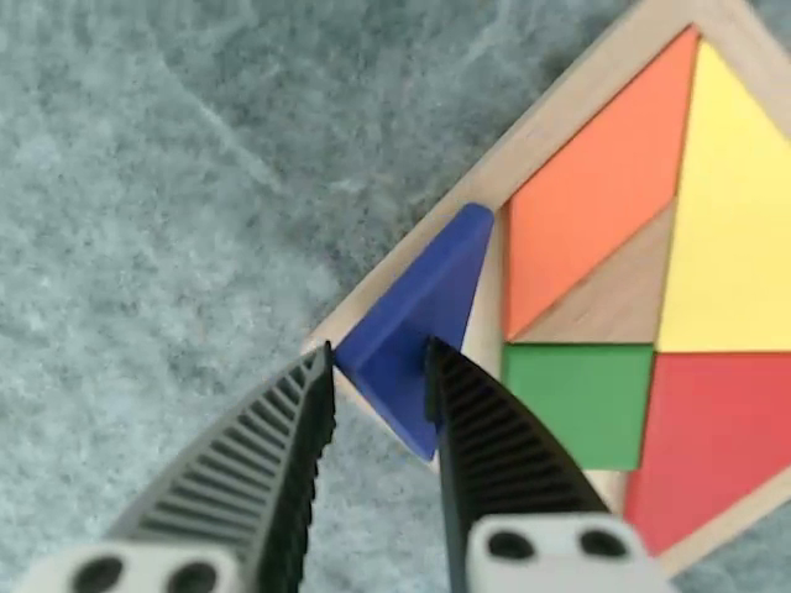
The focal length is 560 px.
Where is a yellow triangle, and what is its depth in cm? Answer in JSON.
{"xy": [729, 274], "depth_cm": 12.5}
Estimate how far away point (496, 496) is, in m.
0.084
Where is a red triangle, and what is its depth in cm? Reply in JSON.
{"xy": [718, 435], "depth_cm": 13.8}
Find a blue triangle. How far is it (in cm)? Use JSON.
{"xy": [427, 303], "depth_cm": 12.0}
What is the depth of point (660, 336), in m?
0.131
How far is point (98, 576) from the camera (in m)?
0.070
